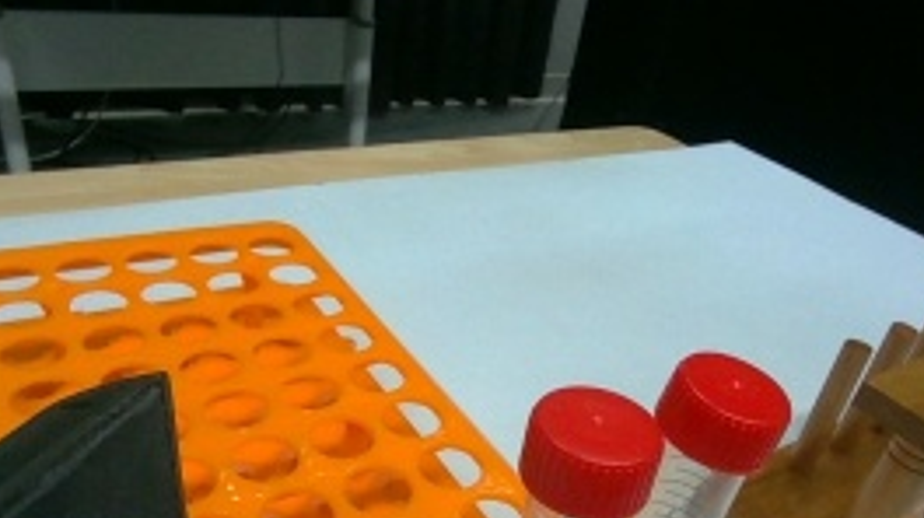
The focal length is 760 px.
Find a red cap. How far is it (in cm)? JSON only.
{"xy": [593, 439], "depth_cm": 10.9}
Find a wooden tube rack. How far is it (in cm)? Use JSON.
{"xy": [887, 400], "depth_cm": 21.0}
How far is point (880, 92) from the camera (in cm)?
104.6
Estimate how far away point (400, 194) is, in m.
0.471
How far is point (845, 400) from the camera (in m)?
0.268
